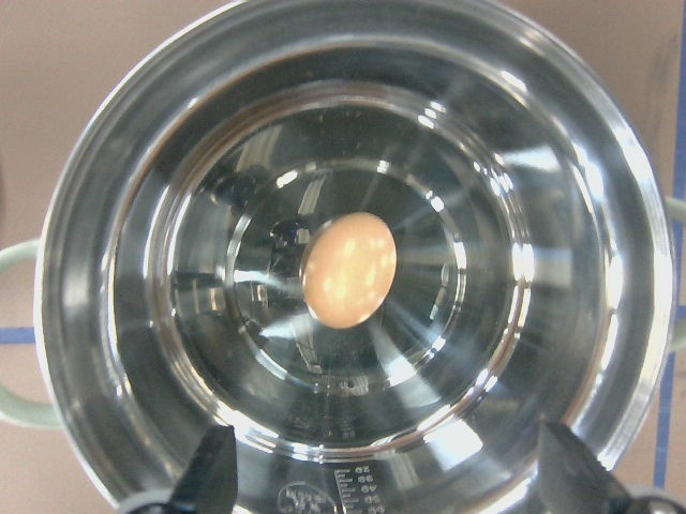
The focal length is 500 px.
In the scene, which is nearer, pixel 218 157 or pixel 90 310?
pixel 90 310

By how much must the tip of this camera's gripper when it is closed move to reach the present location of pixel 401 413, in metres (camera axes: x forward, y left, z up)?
(0.111, -0.018, -0.028)

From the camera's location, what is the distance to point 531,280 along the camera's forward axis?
0.259 m

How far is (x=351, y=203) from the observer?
0.855ft

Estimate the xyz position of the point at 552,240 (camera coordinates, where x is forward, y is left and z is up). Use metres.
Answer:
(0.239, -0.099, 0.008)

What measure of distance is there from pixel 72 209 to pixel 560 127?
0.588ft

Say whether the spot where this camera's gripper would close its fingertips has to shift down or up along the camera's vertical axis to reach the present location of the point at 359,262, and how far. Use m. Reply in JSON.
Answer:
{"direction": "up", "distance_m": 0.055}

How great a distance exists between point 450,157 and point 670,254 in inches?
4.25

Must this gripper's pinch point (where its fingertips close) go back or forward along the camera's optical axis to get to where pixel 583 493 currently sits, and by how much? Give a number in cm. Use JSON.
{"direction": "back", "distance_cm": 4.3}

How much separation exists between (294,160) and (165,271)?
0.269 ft

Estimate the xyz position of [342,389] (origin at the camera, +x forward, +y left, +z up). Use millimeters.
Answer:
(272, 3, -73)

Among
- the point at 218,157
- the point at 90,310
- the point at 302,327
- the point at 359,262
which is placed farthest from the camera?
the point at 302,327

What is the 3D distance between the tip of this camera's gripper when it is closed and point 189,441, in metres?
0.093

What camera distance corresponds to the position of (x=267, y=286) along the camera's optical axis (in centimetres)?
26.0

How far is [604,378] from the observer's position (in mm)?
207

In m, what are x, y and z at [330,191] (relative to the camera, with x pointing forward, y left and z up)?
(0.259, 0.009, 0.034)

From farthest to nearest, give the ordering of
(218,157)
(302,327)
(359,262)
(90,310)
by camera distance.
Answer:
(302,327), (359,262), (218,157), (90,310)

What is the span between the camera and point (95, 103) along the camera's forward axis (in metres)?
0.272

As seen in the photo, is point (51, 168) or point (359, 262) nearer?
point (359, 262)

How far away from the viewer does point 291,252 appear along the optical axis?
25.9 cm

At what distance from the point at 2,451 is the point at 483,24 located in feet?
1.080

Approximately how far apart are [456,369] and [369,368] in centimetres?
4.9

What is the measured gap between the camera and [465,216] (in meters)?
0.268

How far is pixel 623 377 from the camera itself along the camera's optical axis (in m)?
0.200

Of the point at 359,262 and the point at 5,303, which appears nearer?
the point at 359,262

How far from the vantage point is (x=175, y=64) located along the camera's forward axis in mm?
159

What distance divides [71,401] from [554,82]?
0.673ft
